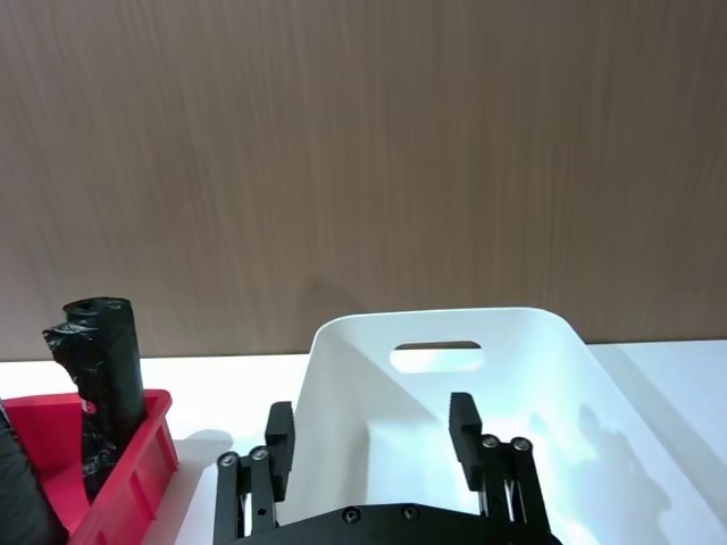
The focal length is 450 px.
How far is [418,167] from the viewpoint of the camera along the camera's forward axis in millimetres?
441

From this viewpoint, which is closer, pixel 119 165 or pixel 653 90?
pixel 653 90

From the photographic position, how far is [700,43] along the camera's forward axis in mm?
376

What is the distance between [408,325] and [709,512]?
0.715 ft

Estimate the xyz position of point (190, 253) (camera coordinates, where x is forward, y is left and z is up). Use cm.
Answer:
(49.8, 19.1, 2.2)

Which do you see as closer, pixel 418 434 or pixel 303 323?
pixel 418 434

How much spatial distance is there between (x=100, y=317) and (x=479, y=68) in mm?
370

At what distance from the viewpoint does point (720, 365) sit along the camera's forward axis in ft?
1.51

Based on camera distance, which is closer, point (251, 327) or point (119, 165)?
point (119, 165)

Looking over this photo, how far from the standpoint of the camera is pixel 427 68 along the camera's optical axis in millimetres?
402

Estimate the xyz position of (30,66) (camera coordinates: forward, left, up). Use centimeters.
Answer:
(42.5, 31.8, 19.8)

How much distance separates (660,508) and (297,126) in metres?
0.40

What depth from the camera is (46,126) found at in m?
0.45

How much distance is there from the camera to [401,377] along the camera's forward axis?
0.39 m

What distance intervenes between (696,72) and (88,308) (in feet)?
1.76

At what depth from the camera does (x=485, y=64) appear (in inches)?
15.61

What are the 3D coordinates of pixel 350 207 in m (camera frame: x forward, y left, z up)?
(0.464, 0.011, 0.068)

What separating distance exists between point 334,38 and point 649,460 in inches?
15.38

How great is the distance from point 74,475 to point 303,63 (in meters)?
0.42

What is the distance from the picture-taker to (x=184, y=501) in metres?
0.36

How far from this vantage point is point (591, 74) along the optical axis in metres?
0.39
